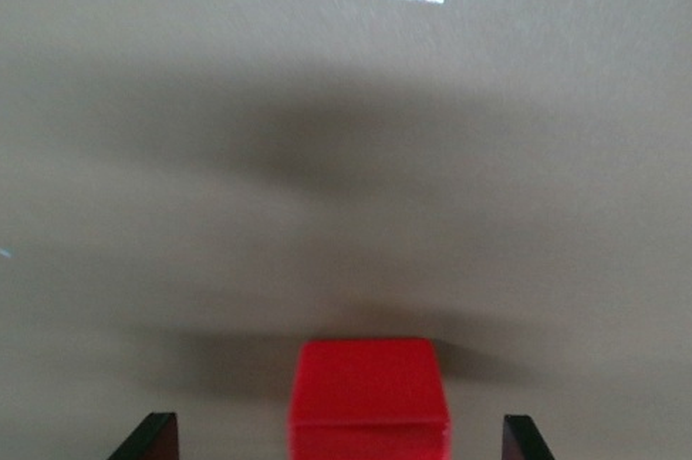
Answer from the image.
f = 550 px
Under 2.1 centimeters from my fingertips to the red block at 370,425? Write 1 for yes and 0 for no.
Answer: 1
